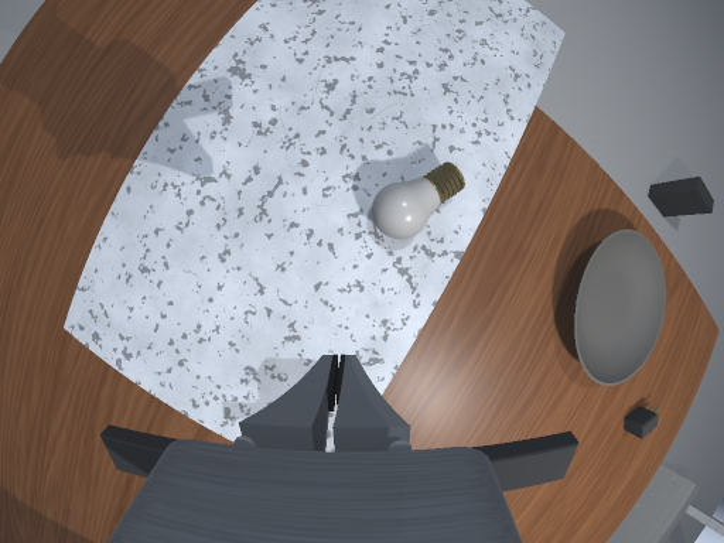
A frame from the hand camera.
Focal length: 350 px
### sideways offset the bowl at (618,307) vs gripper
Use cm. Reply in plain English.
The left/right displacement of the bowl relative to the tool tip is 29.2 centimeters right.

### How would you describe where the plug is, relative to the fingers, on all three gripper axes, in cm? Reply in plain English.
For the tool tip to get to the plug, move it 35.2 centimeters right, 19.0 centimeters down and 13.0 centimeters forward.

### Give the two-axis move, ignoring depth, that centers the gripper on the bulb. Use cm. Reply in plain English.
For a straight-on approach to the bulb, shift the end effector 4.4 centimeters right and 5.4 centimeters up.

### fingers -> the point at (187,231): lateral, vertical, depth, in cm? Reply in plain English.
The three-part move needed to put the fingertips on the point at (187,231) is 13.0 centimeters left, 3.4 centimeters up and 13.3 centimeters forward.

